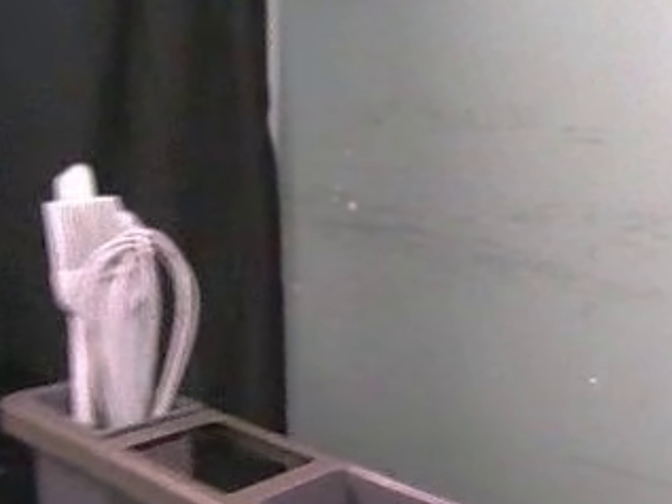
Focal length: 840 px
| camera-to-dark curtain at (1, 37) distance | 87 cm |
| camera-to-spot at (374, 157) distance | 94 cm |
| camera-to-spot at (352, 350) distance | 101 cm |
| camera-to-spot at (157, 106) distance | 95 cm |
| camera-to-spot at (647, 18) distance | 72 cm |
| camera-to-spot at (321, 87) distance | 98 cm |
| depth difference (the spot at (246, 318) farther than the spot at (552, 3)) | 29 cm |
